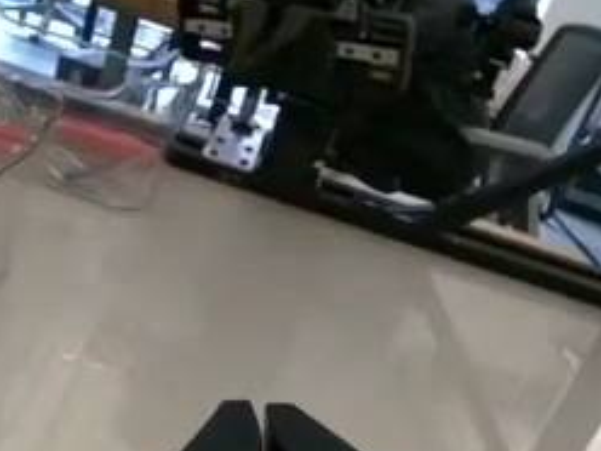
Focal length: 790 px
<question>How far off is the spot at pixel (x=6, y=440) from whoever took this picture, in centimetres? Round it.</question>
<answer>35 cm</answer>
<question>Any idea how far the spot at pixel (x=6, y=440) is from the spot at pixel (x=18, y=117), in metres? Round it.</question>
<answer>0.44 m</answer>
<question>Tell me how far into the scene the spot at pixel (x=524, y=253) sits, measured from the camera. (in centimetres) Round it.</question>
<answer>81 cm</answer>
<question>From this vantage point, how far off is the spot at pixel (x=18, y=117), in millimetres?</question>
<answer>720 mm</answer>
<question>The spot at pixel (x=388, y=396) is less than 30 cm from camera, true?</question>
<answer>no</answer>
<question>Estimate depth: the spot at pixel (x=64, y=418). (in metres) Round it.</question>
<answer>0.38 m</answer>
